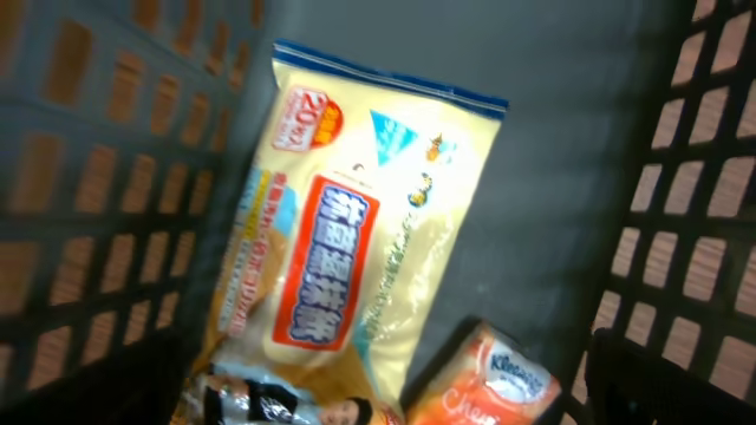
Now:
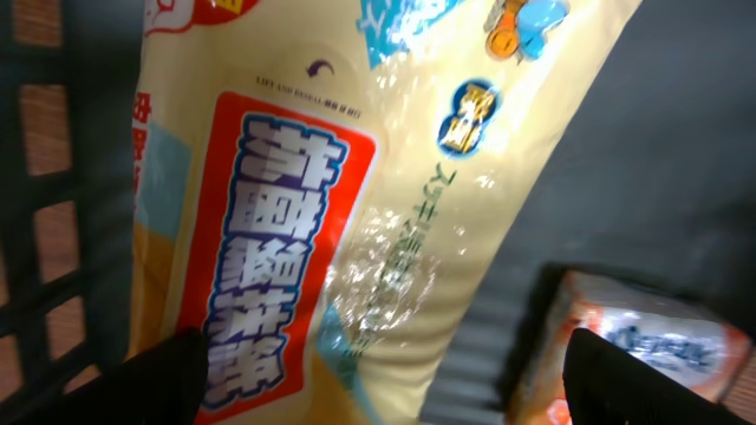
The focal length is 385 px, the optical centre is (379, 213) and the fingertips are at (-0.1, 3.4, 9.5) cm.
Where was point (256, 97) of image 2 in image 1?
[330, 178]
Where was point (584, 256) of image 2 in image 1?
[485, 313]
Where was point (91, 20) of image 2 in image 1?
[234, 141]
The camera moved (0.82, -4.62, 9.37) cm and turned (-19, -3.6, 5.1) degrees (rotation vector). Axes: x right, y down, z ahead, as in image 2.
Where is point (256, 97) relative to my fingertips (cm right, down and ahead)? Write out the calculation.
Same point in image 1: (330, 178)
Lens distortion: small
Without the rotation = (330, 178) rotated by (19, 3.6, -5.1) degrees = (342, 45)
Disparity in x = 342 - 256 = 86 px
Pixels from centre = 342 - 379 = -37 px
Depth = (focal length * move right - pixels from centre * move ahead) / disparity = (385 * 0.82 - (-37) * 9.37) / 86 = (315.7 - (-346.69)) / 86 = 662.39 / 86 = 7.7 cm
Right of the camera = (x - centre x) * depth / focal length = (256 - 379) * 7.7 / 385 = -2.5 cm
Down from the camera = (y - centre y) * depth / focal length = (97 - 213) * 7.7 / 385 = -2.3 cm
From the fingertips = (right, down, depth) - fingertips = (-2.5, -2.3, 7.7) - (-0.1, 3.4, 9.5) = (-2.4, -5.7, -1.8) cm
Between the fingers? no
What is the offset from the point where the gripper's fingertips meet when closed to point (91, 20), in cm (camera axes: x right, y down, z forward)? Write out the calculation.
Same point in image 1: (234, 141)
Lens distortion: small
Without the rotation = (234, 141) rotated by (19, 3.6, -5.1) degrees = (233, 13)
Disparity in x = 233 - 91 = 142 px
Pixels from centre = 233 - 379 = -146 px
Depth = (focal length * move right - pixels from centre * move ahead) / disparity = (385 * 0.82 - (-146) * 9.37) / 142 = (315.7 - (-1368.02)) / 142 = 1683.72 / 142 = 11.9 cm
Right of the camera = (x - centre x) * depth / focal length = (91 - 379) * 11.9 / 385 = -8.9 cm
Down from the camera = (y - centre y) * depth / focal length = (20 - 213) * 11.9 / 385 = -6.0 cm
From the fingertips = (right, down, depth) - fingertips = (-8.9, -6.0, 11.9) - (-0.1, 3.4, 9.5) = (-8.8, -9.4, 2.4) cm
Between the fingers? no
